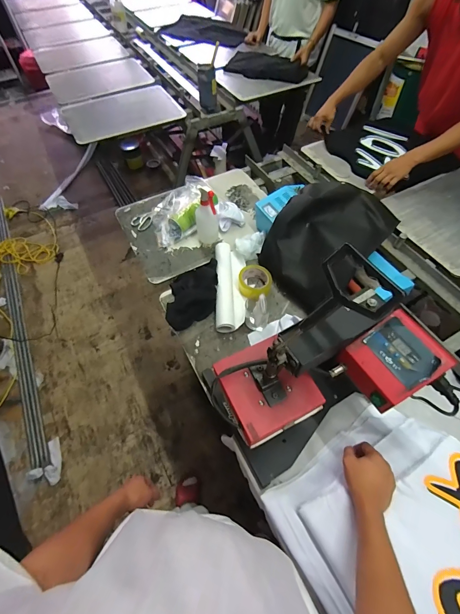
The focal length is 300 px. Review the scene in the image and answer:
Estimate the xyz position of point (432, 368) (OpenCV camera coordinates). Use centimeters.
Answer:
(32.0, 9.8, 46.8)

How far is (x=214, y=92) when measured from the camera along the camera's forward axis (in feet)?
4.986

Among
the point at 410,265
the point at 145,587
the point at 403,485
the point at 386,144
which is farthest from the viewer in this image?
the point at 386,144

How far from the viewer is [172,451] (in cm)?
145.2

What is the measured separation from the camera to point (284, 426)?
0.539 meters

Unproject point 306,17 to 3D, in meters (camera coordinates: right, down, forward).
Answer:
(0.455, -1.711, 1.746)

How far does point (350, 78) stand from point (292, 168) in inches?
17.38

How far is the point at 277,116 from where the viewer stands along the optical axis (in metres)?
2.424

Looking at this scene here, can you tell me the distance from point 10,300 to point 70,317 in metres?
0.399

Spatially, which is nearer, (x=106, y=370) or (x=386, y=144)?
(x=386, y=144)

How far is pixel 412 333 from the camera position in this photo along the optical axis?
49.5cm

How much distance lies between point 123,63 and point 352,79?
1.664 meters

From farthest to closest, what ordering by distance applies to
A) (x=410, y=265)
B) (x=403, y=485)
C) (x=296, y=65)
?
(x=296, y=65) > (x=410, y=265) > (x=403, y=485)

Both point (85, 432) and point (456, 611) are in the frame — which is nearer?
point (456, 611)

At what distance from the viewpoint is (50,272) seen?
1925 mm

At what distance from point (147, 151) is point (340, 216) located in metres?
2.163

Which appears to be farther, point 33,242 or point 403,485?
point 33,242

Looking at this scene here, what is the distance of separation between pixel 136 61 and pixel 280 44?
0.984 metres

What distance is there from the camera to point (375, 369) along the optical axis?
0.504 m

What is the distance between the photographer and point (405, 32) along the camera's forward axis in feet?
3.722

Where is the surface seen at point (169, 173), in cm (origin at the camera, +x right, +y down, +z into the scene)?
(-51.9, -114.5, 254.1)

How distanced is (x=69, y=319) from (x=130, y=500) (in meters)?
1.423

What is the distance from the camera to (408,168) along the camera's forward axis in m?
1.100
